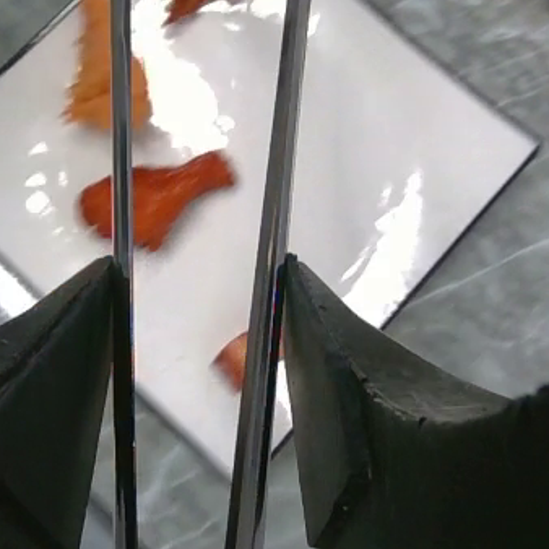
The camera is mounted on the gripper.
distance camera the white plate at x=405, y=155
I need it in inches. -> 12.2 inches
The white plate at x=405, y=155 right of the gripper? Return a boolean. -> true
